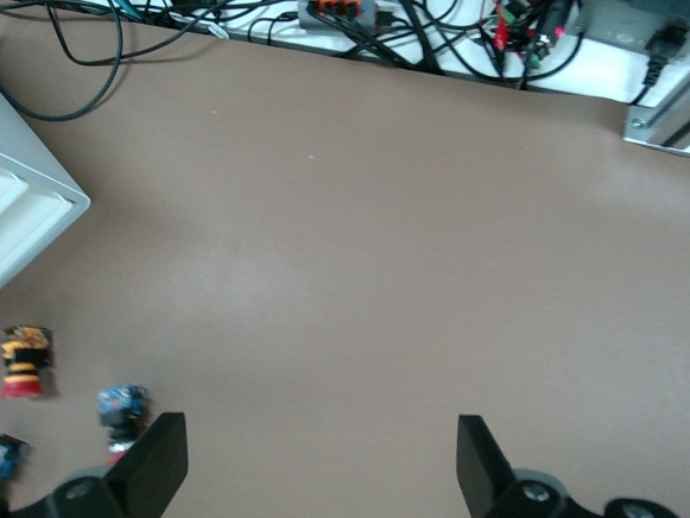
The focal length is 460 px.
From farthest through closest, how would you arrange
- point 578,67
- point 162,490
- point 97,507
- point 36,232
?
point 36,232 → point 578,67 → point 162,490 → point 97,507

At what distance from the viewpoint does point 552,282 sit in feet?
1.506

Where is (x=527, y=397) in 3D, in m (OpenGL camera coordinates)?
(0.177, -0.134, -0.440)

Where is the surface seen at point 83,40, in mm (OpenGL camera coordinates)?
(-348, 290, -616)

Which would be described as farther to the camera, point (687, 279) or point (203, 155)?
point (203, 155)

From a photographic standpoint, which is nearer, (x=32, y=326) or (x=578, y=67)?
(x=578, y=67)

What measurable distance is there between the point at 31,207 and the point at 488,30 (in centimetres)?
55.3

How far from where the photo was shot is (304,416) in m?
0.469

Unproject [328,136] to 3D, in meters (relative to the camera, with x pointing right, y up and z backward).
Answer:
(-0.019, 0.141, -0.532)

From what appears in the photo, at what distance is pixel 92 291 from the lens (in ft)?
1.762

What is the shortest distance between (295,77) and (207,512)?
0.491 m

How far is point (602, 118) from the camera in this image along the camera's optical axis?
486 millimetres

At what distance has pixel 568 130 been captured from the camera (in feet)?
1.606

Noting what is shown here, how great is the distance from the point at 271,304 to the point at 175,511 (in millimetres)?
234

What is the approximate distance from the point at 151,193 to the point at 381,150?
27.8 centimetres

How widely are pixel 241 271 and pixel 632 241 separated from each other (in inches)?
16.09

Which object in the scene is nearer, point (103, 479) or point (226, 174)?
point (103, 479)

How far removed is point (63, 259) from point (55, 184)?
9.6 centimetres

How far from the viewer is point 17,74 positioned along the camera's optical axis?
0.621m

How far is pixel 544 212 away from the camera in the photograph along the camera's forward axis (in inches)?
18.71

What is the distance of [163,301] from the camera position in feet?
1.708

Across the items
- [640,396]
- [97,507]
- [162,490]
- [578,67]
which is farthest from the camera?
[578,67]

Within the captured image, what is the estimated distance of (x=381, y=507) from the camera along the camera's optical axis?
0.439 m
